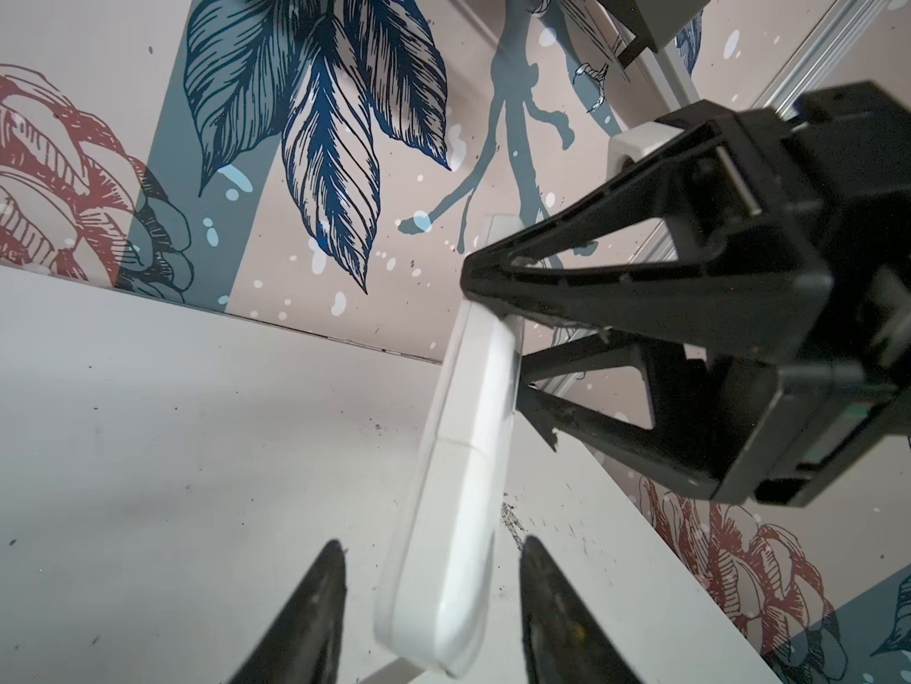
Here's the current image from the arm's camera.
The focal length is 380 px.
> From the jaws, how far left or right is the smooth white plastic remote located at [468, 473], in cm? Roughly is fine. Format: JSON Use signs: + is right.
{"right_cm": 1}
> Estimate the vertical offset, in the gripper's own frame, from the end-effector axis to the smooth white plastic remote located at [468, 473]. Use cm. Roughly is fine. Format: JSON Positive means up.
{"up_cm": 2}
